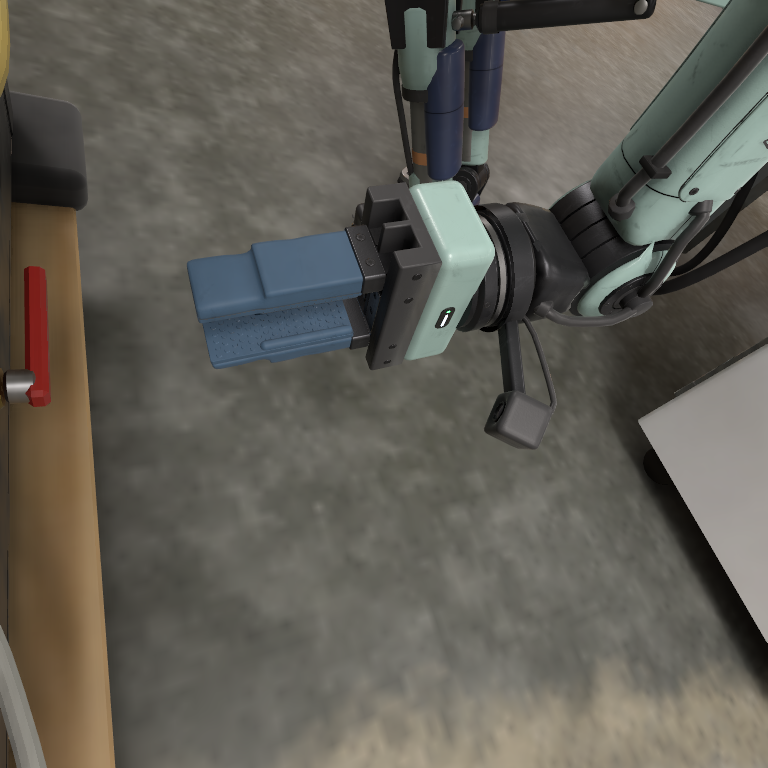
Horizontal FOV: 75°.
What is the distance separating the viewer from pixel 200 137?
74.7 centimetres

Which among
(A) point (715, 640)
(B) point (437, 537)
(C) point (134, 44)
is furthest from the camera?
(C) point (134, 44)

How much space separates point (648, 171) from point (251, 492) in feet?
1.387

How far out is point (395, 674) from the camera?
0.466 meters

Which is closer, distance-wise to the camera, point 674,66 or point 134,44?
point 134,44

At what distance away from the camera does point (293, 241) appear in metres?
0.231

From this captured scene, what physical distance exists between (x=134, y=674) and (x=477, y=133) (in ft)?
2.670

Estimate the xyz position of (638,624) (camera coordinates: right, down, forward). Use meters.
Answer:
(0.307, 0.290, 0.607)

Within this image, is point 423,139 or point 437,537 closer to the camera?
point 437,537

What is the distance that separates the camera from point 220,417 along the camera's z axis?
1.733ft

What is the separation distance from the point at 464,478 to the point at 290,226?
0.428 m

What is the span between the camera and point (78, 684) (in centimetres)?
26.9

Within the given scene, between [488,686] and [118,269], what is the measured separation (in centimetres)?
59.3

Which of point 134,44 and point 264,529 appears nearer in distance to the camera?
point 264,529

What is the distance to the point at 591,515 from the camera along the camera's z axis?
669 millimetres

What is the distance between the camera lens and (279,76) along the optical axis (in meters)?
0.923

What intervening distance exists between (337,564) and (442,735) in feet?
0.577

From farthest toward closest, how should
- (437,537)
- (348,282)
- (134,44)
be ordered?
(134,44) → (437,537) → (348,282)

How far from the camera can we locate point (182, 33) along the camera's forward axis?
2.851 ft

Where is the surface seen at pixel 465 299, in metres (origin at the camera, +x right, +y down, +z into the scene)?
(0.041, -0.043, 0.254)

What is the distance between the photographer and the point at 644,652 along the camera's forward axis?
1.934ft

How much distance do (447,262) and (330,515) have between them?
1.193ft

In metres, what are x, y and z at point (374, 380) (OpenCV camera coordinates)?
(-0.012, -0.004, 0.639)
